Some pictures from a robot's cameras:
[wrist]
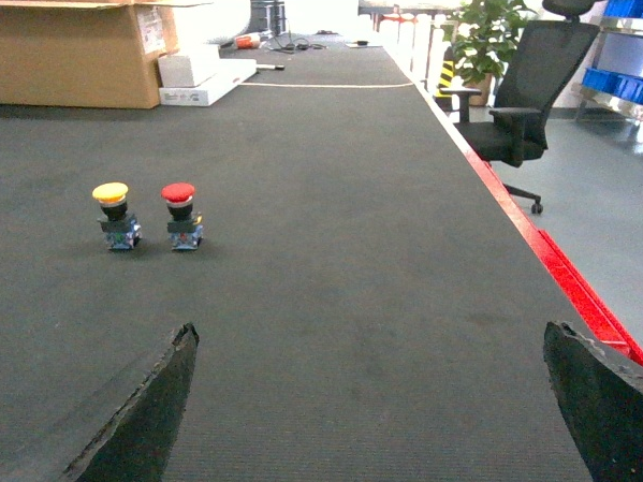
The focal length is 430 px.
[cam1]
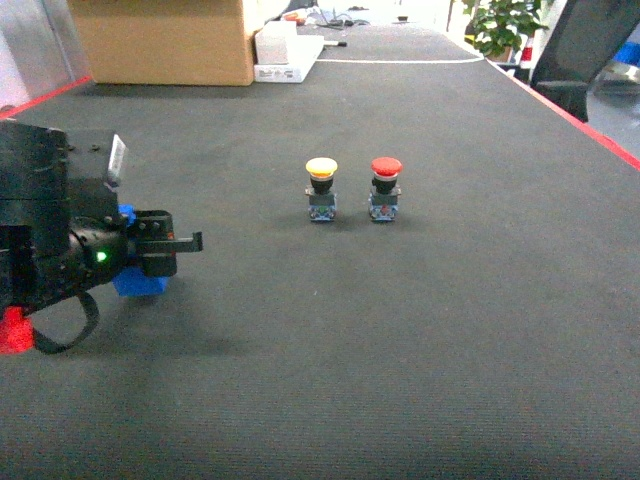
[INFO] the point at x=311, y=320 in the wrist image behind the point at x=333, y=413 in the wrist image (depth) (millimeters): 93
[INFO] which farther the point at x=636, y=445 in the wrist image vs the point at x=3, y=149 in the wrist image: point at x=3, y=149 in the wrist image
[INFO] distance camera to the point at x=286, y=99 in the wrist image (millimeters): 1252
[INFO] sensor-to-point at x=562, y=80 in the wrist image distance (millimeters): 1961
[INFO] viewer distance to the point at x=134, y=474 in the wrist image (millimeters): 76
